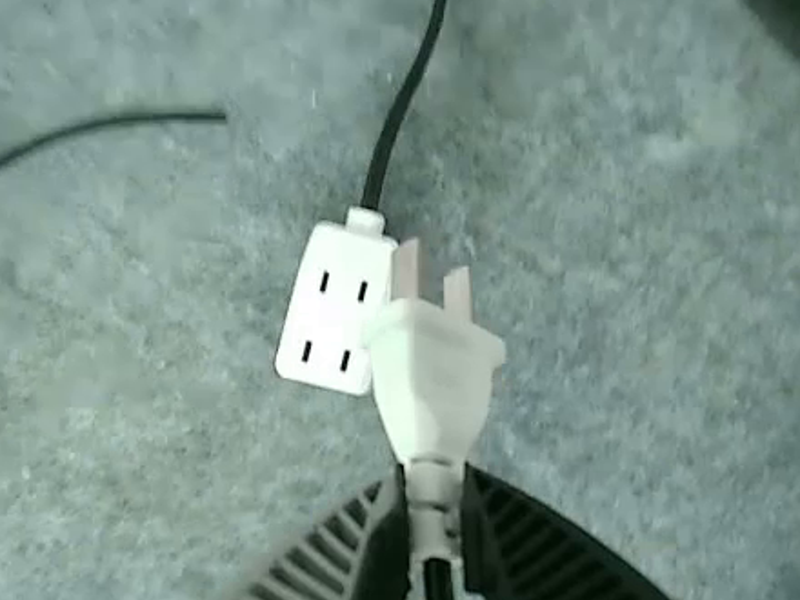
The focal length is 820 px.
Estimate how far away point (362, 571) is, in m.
0.10
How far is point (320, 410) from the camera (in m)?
0.27
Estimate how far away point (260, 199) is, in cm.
26.9
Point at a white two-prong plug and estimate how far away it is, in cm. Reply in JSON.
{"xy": [433, 377], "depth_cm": 14.0}
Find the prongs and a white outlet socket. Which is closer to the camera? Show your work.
Prongs: at (459, 295), depth ≈ 16.4 cm
White outlet socket: at (335, 302), depth ≈ 25.2 cm
Comparison: 16.4 < 25.2
Answer: prongs
